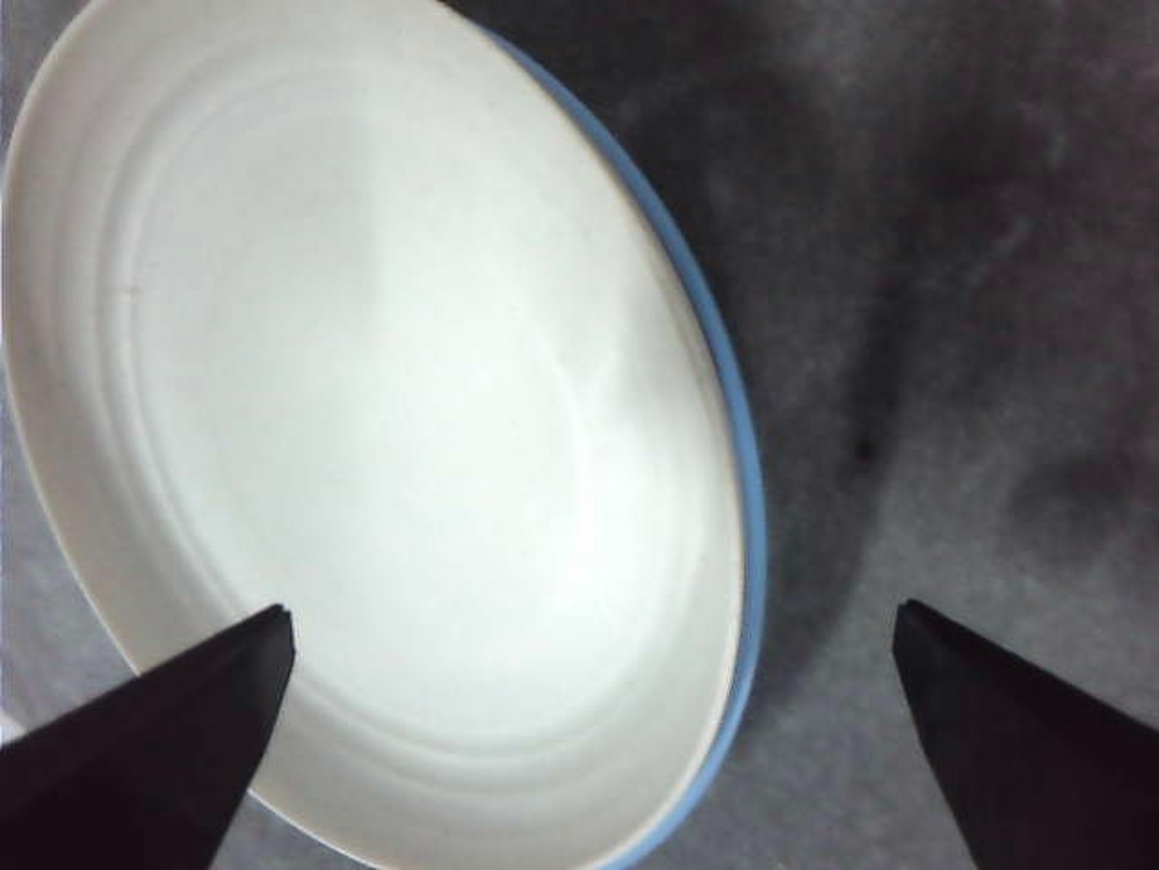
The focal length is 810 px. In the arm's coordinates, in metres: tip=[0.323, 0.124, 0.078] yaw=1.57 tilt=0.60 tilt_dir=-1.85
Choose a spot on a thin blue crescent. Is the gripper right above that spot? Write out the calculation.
Thin blue crescent: pixel (754, 517)
Going straight down, the gripper lands at: (720, 547)
Offset right in the image ≈ 0.007 m
Offset up in the image ≈ 0.008 m
Image right, in the arm's axes = (cos(yaw), sin(yaw)) = (cos(1.57), sin(1.57)) = (0.001, 1.000)
Image up, in the arm's axes = (-sin(yaw), cos(yaw)) = (-1.000, 0.001)
Move = offset right × image right + offset up × image up = 0.007 × (0.001, 1.000) + 0.008 × (-1.000, 0.001) = (-0.008, 0.007) m
Goal = tip + move = (0.323, 0.124) + (-0.008, 0.007) = (0.315, 0.131) m
Length of the move = √((-0.008)² + 0.007²) = 0.011 m
Lined up (within 0.02 m)? 0.011 < 0.02, so yes
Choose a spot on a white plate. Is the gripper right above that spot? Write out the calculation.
White plate: pixel (383, 417)
Going straight down, the gripper lands at: (720, 547)
Offset right in the image ≈ -0.090 m
Offset up in the image ≈ 0.015 m
Image right, in the arm's axes = (cos(yaw), sin(yaw)) = (cos(1.57), sin(1.57)) = (0.001, 1.000)
Image up, in the arm's axes = (-sin(yaw), cos(yaw)) = (-1.000, 0.001)
Move = offset right × image right + offset up × image up = -0.090 × (0.001, 1.000) + 0.015 × (-1.000, 0.001) = (-0.015, -0.090) m
Goal = tip + move = (0.323, 0.124) + (-0.015, -0.090) = (0.308, 0.034) m
Length of the move = √((-0.015)² + (-0.090)²) = 0.091 m
Lined up (within 0.02 m)? 0.091 ≥ 0.02, so no
